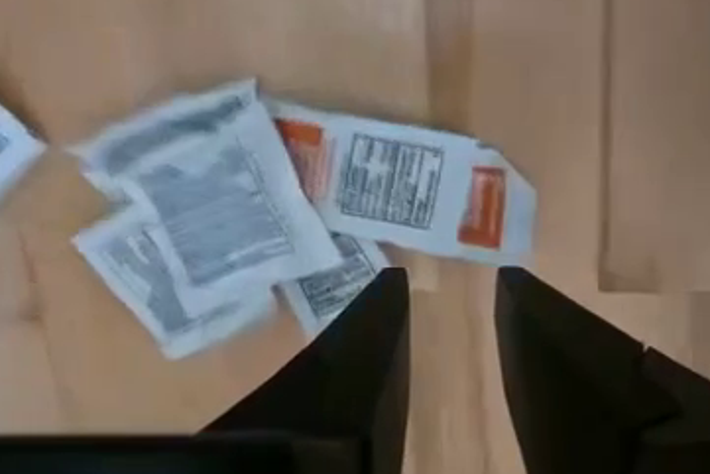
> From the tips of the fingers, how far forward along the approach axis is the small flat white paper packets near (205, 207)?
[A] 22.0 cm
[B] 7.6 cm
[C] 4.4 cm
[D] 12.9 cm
B
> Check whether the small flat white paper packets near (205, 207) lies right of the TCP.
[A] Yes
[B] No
B
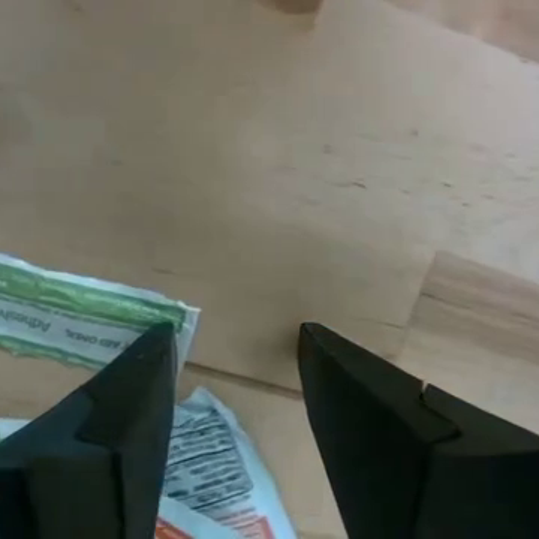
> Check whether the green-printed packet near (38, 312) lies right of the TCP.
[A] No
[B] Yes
A
